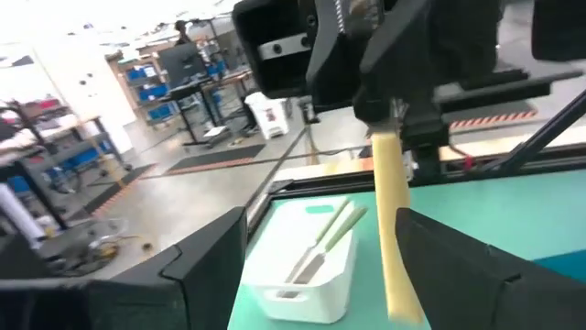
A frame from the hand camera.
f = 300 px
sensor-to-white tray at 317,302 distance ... 369 mm
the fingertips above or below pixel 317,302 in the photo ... above
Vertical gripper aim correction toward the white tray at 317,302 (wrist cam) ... down
